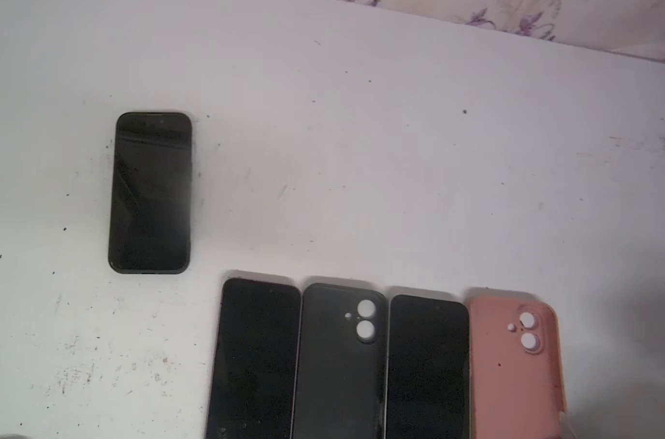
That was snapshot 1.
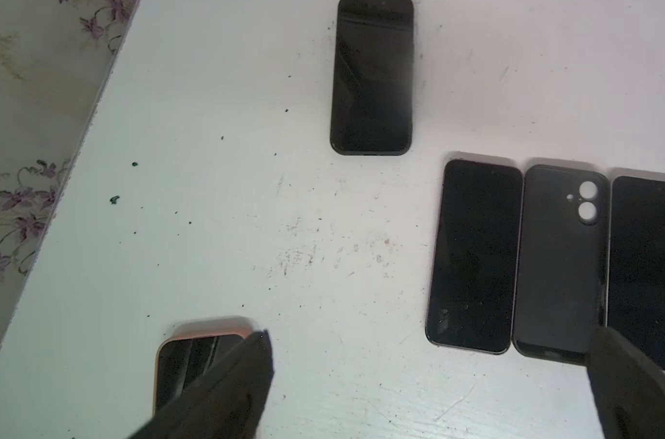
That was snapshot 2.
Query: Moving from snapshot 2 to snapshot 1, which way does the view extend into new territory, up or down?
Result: Up.
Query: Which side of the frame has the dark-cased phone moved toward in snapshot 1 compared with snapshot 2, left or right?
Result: Left.
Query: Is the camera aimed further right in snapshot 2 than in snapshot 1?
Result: No.
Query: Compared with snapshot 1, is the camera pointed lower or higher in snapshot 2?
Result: Lower.
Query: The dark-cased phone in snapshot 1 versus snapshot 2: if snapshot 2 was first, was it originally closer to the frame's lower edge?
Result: No.
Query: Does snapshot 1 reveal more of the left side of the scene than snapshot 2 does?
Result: No.
